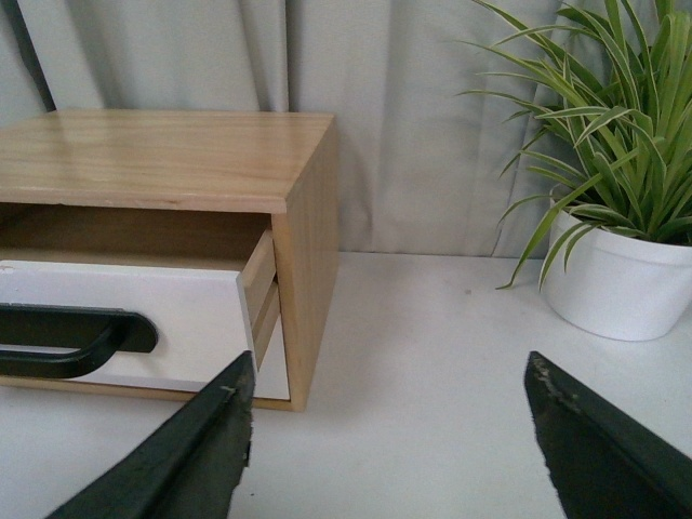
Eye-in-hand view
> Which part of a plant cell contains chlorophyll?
The chloroplasts
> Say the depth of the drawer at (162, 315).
~0.240 m
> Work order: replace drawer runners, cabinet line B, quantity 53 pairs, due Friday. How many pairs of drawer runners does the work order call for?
53 pairs
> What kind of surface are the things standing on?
They are standing on a plain white tabletop or similar flat surface.
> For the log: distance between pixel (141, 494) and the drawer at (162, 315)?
~0.195 m
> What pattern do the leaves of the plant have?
Green with pale stripes along them
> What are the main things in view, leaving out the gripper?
A wooden cabinet with a drawer, a potted plant and a curtain
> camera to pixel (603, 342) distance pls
~0.473 m
